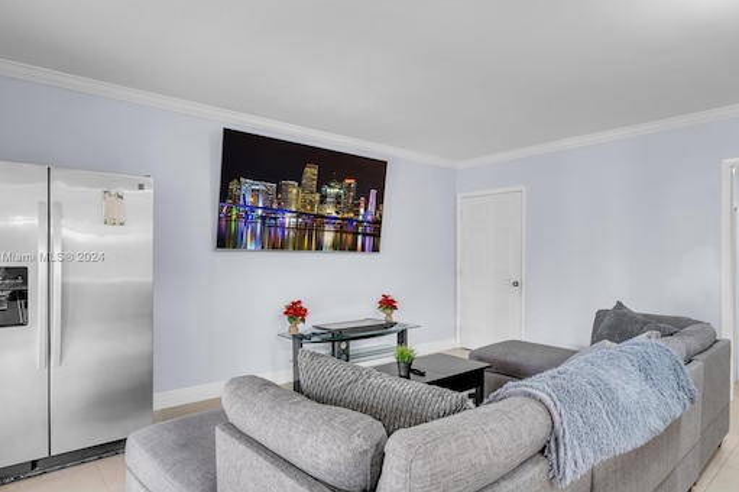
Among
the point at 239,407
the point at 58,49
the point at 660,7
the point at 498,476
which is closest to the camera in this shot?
the point at 498,476

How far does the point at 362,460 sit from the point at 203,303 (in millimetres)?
3017

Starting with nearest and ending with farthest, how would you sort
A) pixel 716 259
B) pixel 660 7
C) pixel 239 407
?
1. pixel 239 407
2. pixel 660 7
3. pixel 716 259

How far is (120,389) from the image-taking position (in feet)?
9.33

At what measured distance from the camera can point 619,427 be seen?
56.7 inches

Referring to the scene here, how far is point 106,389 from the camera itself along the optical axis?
279 cm

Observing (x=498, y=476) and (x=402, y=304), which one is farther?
(x=402, y=304)

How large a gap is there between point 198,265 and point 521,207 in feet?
11.2

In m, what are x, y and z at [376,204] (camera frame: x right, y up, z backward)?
(0.08, 0.44, -4.91)

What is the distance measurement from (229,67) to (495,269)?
143 inches

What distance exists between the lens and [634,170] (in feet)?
13.7

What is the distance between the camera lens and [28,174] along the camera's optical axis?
101 inches

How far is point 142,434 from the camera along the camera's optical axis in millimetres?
1974

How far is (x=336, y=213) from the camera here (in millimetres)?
4587

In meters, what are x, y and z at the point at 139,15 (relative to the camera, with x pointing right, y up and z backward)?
(-1.17, 1.17, -2.38)

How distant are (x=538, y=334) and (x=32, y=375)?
14.3ft

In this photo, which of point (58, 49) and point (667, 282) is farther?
point (667, 282)

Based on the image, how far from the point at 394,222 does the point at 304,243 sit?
4.03ft

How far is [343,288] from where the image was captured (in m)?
4.68

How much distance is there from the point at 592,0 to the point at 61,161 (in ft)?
11.0

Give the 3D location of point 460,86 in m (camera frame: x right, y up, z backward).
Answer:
(0.65, 1.14, -3.26)

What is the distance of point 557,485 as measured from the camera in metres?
1.24
